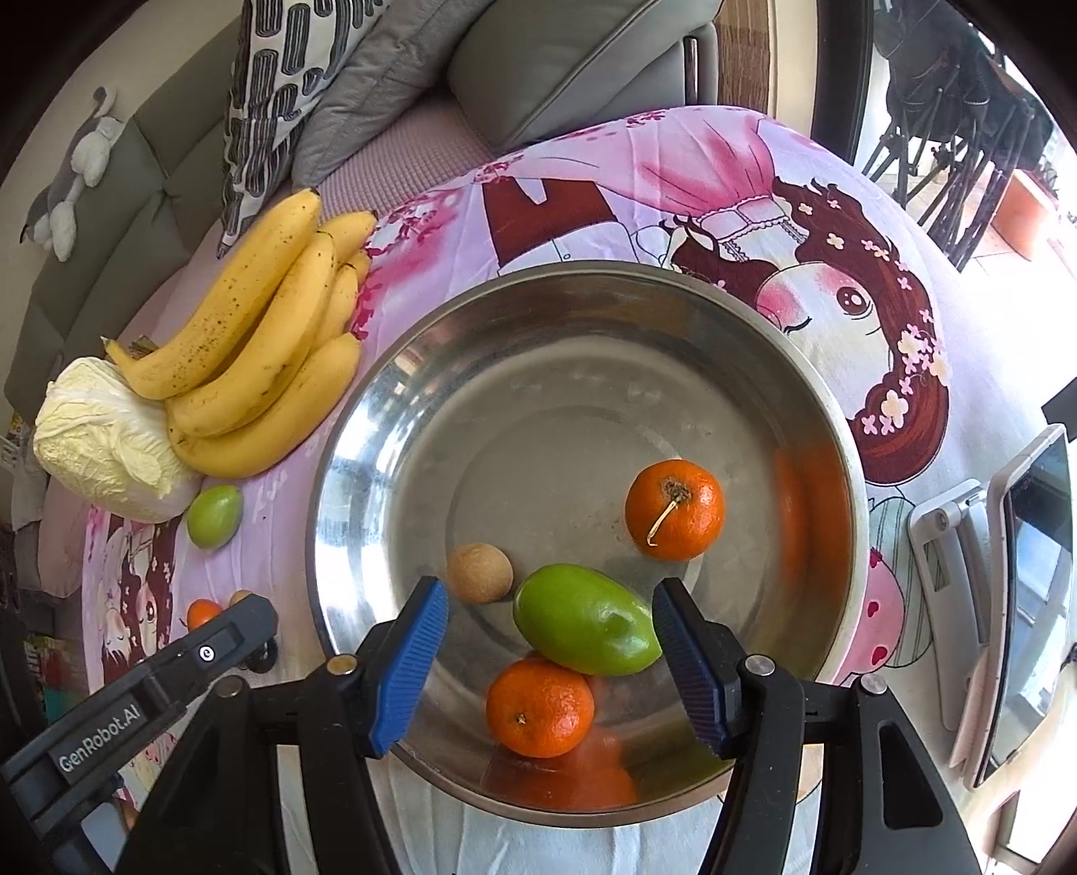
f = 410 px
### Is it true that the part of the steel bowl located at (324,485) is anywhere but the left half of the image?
no

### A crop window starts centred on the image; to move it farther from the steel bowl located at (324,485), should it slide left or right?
right

